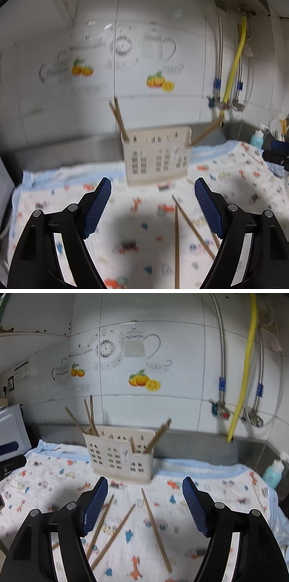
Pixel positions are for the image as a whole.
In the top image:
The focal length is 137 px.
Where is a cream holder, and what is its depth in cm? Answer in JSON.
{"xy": [156, 155], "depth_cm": 34.1}
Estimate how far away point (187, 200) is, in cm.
33.3
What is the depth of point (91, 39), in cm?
27.2
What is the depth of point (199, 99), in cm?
49.4
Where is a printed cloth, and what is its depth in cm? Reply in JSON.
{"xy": [142, 222], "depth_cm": 27.4}
